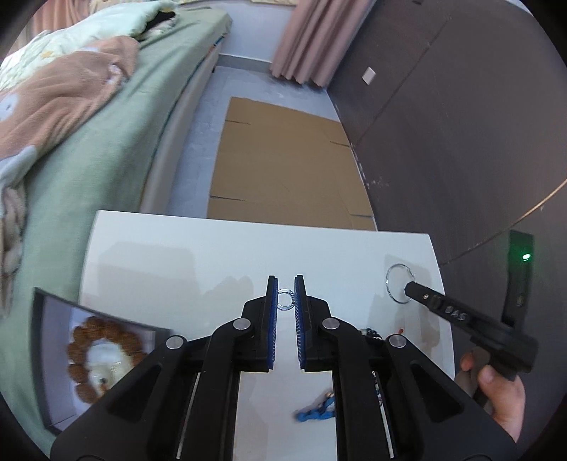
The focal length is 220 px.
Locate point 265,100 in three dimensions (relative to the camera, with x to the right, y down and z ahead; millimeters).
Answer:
(-106, -728, 1106)

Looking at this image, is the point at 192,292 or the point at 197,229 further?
the point at 197,229

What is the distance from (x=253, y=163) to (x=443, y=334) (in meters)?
0.830

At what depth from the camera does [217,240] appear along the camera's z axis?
19.5cm

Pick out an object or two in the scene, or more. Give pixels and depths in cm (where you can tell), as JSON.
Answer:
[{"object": "bed", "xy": [133, 118], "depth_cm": 24.7}, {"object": "small silver ring", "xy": [285, 300]}, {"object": "white table", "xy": [177, 255], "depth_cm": 17.6}, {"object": "hoop", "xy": [399, 284]}, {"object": "black tray", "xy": [53, 355]}, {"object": "brown bead bracelet", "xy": [82, 355]}]

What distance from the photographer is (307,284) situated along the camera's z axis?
0.669 feet

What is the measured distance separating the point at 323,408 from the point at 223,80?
1514 millimetres

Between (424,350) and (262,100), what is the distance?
129.9cm

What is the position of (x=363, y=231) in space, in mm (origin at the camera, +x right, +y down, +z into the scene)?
(97, 5, 256)

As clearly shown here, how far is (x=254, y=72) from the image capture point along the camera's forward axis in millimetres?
1268

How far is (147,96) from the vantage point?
0.277m

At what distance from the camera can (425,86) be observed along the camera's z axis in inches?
23.58

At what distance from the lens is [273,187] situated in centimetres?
82.8

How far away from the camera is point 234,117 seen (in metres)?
0.961

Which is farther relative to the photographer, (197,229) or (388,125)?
(388,125)

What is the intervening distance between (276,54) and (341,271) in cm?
145.8

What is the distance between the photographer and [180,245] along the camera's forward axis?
0.593 ft

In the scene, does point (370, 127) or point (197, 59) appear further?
point (370, 127)
